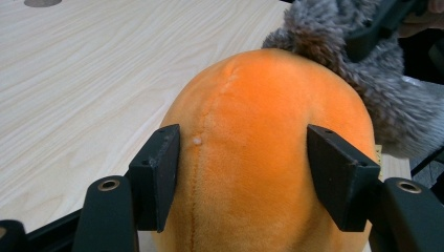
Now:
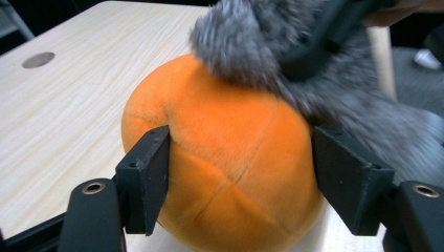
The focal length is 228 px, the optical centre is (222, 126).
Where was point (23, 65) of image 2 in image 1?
[25, 2]
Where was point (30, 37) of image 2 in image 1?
out of view
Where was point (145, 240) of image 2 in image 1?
hidden
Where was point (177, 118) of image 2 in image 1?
moved
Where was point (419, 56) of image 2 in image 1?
hidden
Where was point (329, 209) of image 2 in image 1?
hidden
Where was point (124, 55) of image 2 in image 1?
[140, 13]
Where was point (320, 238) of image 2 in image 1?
hidden
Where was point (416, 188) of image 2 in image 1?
on the gripper
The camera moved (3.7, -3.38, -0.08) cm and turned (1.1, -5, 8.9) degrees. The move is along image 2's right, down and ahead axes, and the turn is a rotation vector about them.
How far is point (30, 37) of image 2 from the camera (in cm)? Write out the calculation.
In image 1: out of view, so can't triangulate
Depth by eye ≈ 158.4 cm
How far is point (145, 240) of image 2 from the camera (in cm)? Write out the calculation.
In image 1: hidden, so can't triangulate
Depth by eye ≈ 17.2 cm
